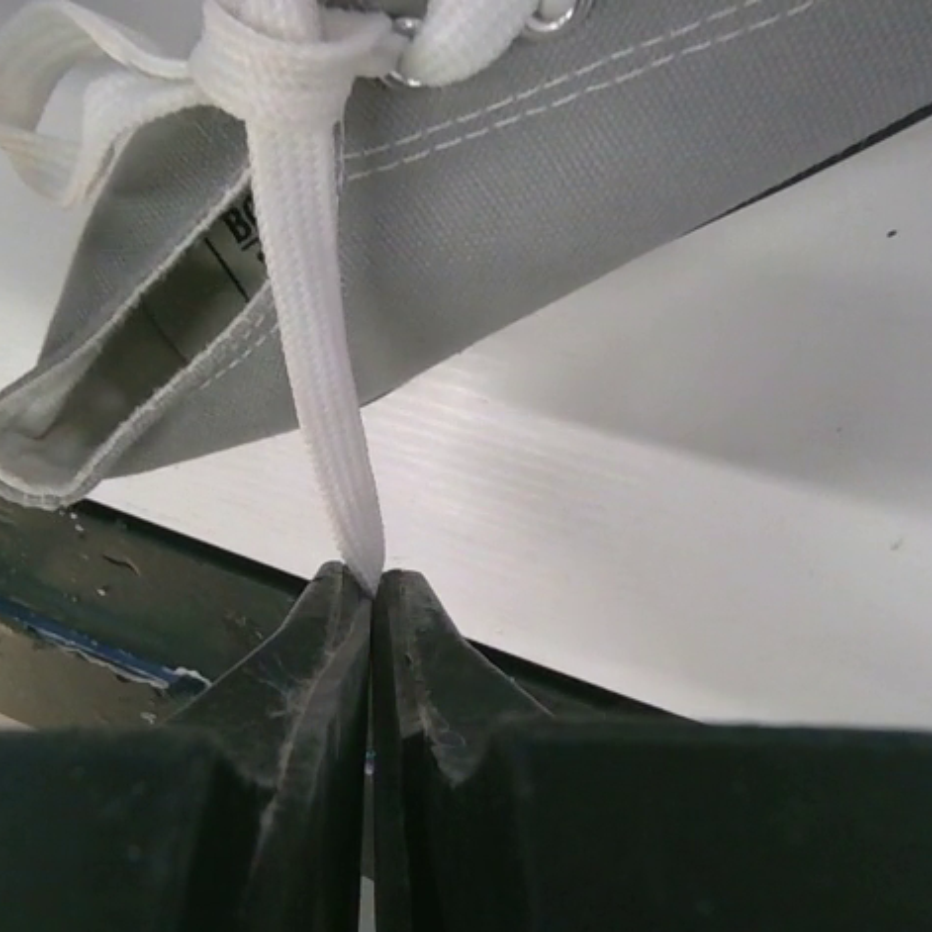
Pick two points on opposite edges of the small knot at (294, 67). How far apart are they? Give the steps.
Actual size ≈ 2.0 cm
Endpoints: (190, 59), (382, 74)
Apparent size = √((382 - 190)² + (74 - 59)²) = 193 px
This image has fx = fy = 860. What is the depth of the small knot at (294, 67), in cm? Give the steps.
Distance from the camera = focal length · actual size / apparent size = 860 · 2.0 / 193 = 8.9 cm
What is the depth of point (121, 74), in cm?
10.4
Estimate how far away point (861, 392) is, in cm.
15.6
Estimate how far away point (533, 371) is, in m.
0.179
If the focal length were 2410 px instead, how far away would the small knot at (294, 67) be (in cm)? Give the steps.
Distance from the camera = focal length · actual size / apparent size = 2410 · 2.0 / 193 = 25.0 cm
